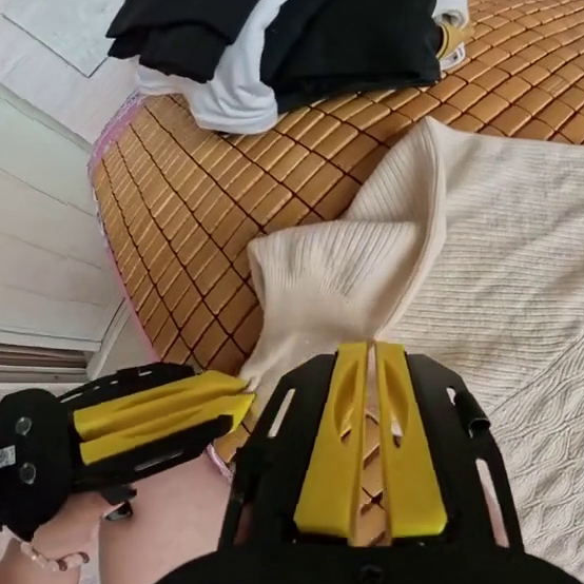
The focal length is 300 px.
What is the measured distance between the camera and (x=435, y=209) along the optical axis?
0.194 meters

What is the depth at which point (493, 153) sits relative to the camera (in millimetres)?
202

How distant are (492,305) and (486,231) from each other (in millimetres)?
58

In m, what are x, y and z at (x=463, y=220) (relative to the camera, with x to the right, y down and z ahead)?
(0.126, -0.059, 0.198)

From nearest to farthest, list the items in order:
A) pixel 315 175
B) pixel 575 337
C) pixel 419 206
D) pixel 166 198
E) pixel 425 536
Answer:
pixel 425 536 → pixel 575 337 → pixel 419 206 → pixel 315 175 → pixel 166 198

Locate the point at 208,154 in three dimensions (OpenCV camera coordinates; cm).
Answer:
(-11.2, -17.4, 36.4)

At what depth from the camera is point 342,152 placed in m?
0.270

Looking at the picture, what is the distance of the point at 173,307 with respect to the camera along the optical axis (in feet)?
1.038

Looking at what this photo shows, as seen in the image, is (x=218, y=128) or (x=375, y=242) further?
(x=218, y=128)

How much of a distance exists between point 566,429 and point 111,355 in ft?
5.131

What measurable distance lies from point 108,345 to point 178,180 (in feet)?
3.920

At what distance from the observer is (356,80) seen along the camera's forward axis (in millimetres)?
234

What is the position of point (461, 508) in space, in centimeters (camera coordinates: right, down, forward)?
(3.5, 4.7, 4.5)

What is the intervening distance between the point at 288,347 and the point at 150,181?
350 millimetres

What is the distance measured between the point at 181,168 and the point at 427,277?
1.133 ft

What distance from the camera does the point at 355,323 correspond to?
20.6cm

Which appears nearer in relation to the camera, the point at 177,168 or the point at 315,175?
the point at 315,175

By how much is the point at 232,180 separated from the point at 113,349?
1.280m

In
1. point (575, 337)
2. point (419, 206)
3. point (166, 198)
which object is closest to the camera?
point (575, 337)

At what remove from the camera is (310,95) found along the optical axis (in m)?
0.279

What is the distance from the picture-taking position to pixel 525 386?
0.477ft

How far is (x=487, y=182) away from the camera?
197 millimetres

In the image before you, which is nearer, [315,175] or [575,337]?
[575,337]
